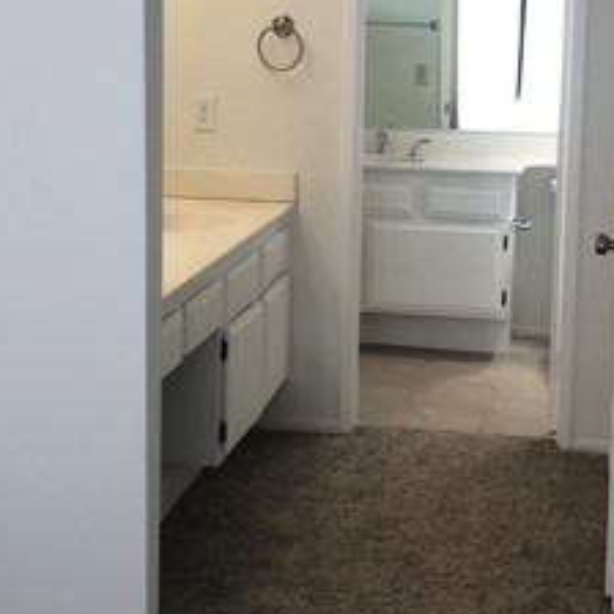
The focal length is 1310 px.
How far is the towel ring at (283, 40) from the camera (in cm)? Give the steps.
Opposite edges: (281, 13), (281, 75)
Real size ≈ 20.3 cm
Size in the image = 75 - 13 = 62 px
Distance from the camera = focal length × real size / size in the image = 1310 × 20.3 / 62 = 428.9 cm
